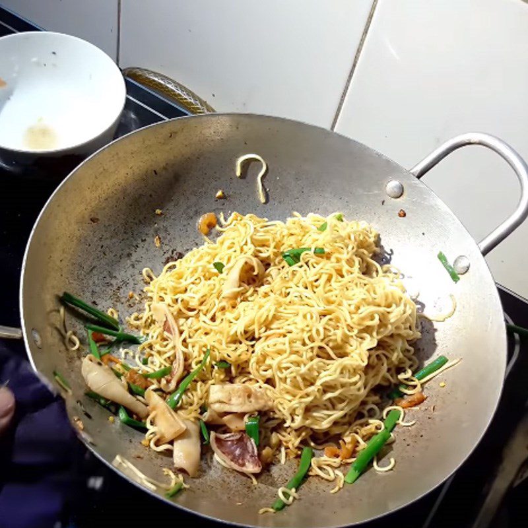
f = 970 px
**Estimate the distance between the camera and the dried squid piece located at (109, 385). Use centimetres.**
About 68.4 cm.

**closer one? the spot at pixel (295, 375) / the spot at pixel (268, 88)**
The spot at pixel (295, 375).

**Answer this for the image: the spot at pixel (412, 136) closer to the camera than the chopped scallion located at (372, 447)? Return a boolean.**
False

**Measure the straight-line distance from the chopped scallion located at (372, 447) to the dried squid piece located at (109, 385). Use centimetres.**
About 19.1 cm.

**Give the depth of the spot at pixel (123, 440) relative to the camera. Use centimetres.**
About 67.9 cm.

